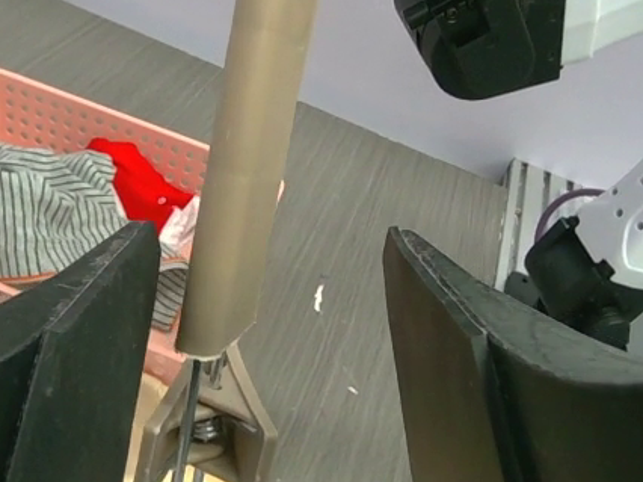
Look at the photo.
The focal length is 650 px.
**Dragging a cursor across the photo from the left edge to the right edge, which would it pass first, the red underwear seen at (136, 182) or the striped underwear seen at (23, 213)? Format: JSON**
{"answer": "the striped underwear"}

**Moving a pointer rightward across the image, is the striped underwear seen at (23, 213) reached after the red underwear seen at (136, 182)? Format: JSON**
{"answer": "no"}

